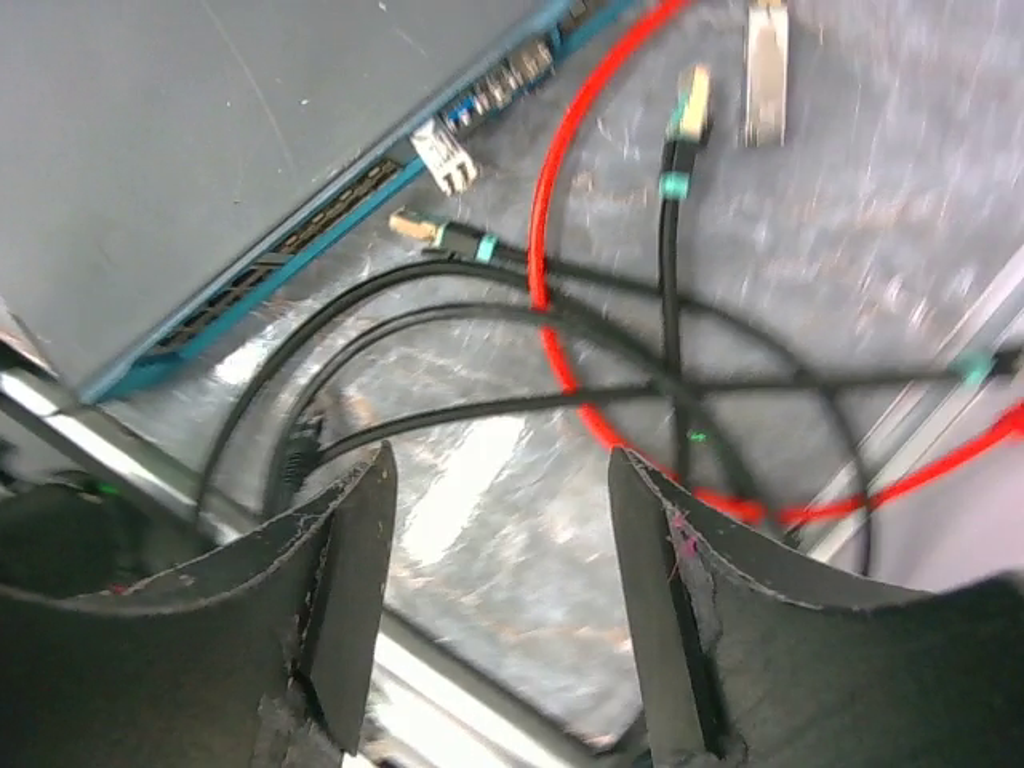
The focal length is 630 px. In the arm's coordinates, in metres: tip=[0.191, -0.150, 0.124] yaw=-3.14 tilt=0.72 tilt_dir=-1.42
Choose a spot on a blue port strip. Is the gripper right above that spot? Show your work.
Blue port strip: at (148, 372)
Where the gripper would land: (537, 395)
Error right in the picture ~ -0.166 m
Error up in the picture ~ 0.009 m
Picture right, in the arm's axes = (cos(yaw), sin(yaw)) = (cos(-3.14), sin(-3.14)) = (-1.000, -0.002)
Picture up, in the arm's axes = (-sin(yaw), cos(yaw)) = (0.002, -1.000)
Move = error right * picture right + error up * picture up = -0.166 * (-1.000, -0.002) + 0.009 * (0.002, -1.000) = (0.166, -0.009) m
Target = tip + move = (0.191, -0.150) + (0.166, -0.009) = (0.357, -0.159) m
Length of the move = sqrt(0.166**2 + (-0.009)**2) = 0.166 m
Lined up (within 0.02 m)? 0.166 >= 0.02, so no
